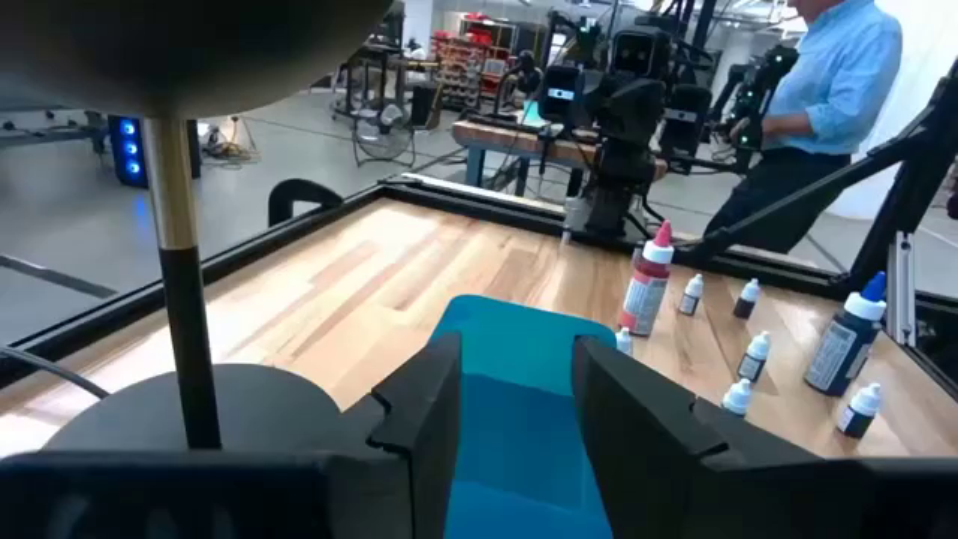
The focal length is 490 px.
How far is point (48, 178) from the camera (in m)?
3.11
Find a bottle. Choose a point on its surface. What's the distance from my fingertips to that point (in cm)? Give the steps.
Where the fingertips would meet: at (527, 359), depth ≈ 11.0 cm
Bottle: at (849, 336), depth ≈ 43.0 cm
Ahead = object depth - fingertip depth = 43.0 - 11.0 = 32.0 cm
Right of the fingertips ≈ 31.9 cm
Down from the fingertips ≈ 3.6 cm
Distance = √(ahead² + right² + down²) = √(32.0² + 31.9² + 3.6²) = 45.3 cm
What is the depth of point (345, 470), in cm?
3.5
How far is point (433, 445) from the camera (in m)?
0.07
